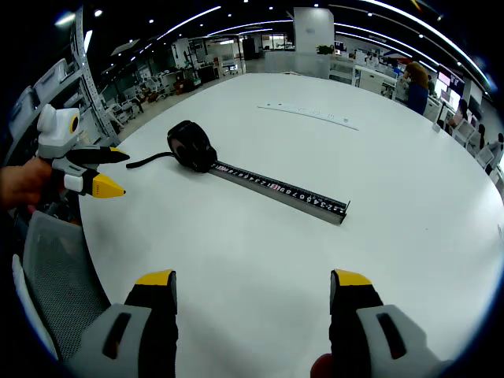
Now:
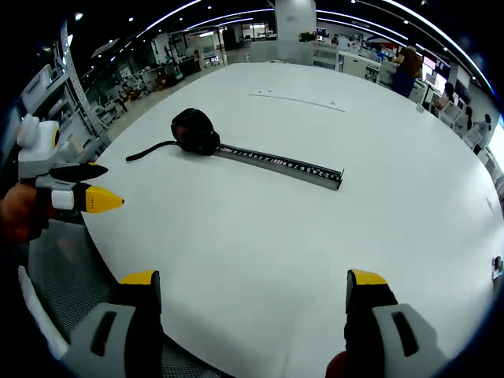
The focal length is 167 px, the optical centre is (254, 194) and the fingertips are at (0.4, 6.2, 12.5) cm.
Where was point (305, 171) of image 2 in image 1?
[305, 200]
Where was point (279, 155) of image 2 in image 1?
[278, 179]
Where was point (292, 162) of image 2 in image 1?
[291, 189]
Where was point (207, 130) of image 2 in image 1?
[202, 146]
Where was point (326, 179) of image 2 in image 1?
[328, 212]
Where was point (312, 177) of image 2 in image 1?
[312, 208]
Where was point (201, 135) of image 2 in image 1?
[195, 150]
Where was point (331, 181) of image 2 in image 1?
[334, 214]
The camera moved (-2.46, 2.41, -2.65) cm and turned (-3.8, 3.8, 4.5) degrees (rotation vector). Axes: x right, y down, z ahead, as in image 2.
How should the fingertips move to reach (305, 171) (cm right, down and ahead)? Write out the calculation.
In image 1: (305, 200)
Lens distortion: too large to triangulate
Depth by eye ~ 24.5 cm
Right of the camera ~ 7.6 cm
Down from the camera ~ -3.5 cm
From the fingertips = (right, down, depth) - fingertips = (7.6, -3.5, 24.5) - (0.4, 6.2, 12.5) = (7.2, -9.7, 12.0) cm
Between the fingers? no
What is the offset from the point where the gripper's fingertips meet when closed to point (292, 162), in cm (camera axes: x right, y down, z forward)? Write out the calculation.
In image 1: (291, 189)
Lens distortion: small
With the camera's turn undone = (291, 189) rotated by (3.8, -3.8, -4.5) degrees = (279, 176)
Parallax in y = 176 - 162 = 14 px
Pixels from centre = 176 - 194 = -18 px
Depth = (focal length * move down - pixels from centre * move ahead) / parallax = (167 * 2.41 - (-18) * (-2.65)) / 14 = (402.47 - 47.7) / 14 = 354.77 / 14 = 25.3 cm
Right of the camera ~ 5.9 cm
Down from the camera ~ -4.9 cm
From the fingertips = (right, down, depth) - fingertips = (5.9, -4.9, 25.3) - (0.4, 6.2, 12.5) = (5.5, -11.1, 12.8) cm
Between the fingers? no
